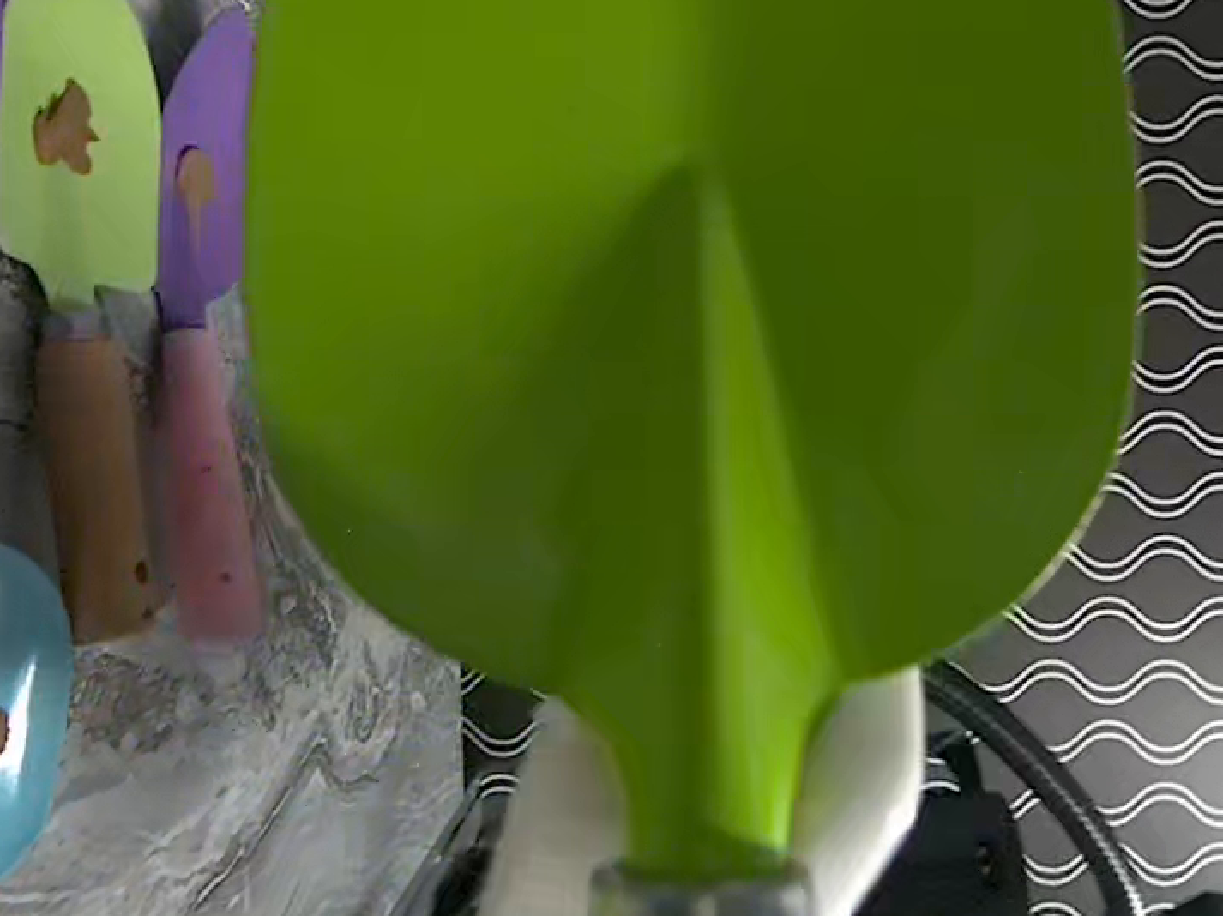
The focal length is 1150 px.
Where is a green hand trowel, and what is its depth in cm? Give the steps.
Pixel: (690, 102)
Edge pixels: (251, 153), (1129, 153)
Apparent size = 1129 − 251 = 878 px
Actual size ≈ 6.9 cm
Distance = focal length × actual size ÷ apparent size = 1150 × 6.9 ÷ 878 = 9.0 cm
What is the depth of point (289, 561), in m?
0.515
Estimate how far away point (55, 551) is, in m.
0.339
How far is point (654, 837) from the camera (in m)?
0.085
